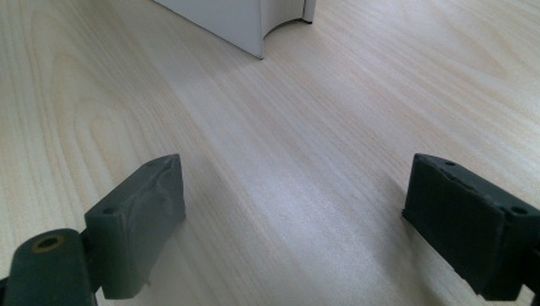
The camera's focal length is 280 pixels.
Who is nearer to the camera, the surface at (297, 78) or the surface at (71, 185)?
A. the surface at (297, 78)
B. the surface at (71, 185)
B.
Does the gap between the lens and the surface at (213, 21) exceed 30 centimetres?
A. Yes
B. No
B.
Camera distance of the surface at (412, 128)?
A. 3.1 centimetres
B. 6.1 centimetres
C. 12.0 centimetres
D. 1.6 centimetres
C.
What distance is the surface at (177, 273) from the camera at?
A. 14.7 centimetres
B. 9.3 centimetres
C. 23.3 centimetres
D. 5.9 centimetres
B.
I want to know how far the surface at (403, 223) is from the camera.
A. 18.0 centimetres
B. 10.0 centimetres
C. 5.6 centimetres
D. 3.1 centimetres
B.
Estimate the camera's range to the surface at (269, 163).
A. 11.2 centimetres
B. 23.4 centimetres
A.
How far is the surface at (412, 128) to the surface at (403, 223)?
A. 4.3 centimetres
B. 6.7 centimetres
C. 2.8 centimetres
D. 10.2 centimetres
A.
